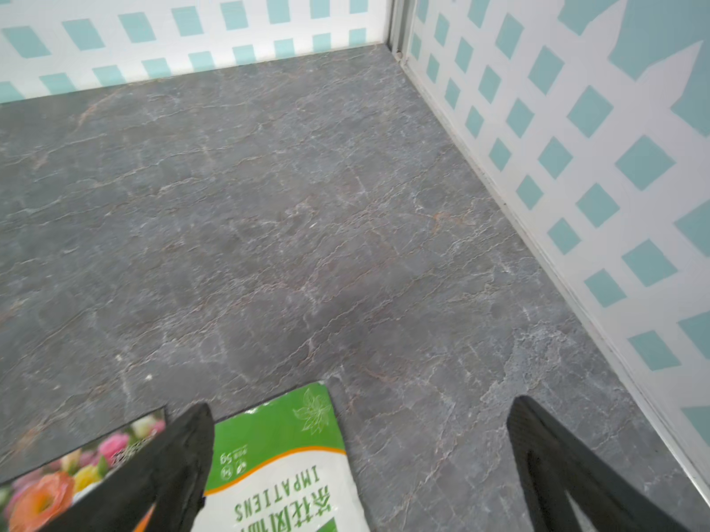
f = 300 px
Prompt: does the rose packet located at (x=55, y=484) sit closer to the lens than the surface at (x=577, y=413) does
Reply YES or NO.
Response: YES

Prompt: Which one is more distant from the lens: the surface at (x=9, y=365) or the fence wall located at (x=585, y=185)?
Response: The fence wall located at (x=585, y=185)

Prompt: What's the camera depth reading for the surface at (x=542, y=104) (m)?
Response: 0.297 m

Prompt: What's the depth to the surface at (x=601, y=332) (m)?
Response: 0.273 m

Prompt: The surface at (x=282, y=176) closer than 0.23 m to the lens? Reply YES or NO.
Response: NO

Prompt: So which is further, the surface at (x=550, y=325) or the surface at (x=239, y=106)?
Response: The surface at (x=239, y=106)

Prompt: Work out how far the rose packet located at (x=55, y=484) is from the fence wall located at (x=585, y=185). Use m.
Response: 0.468 m

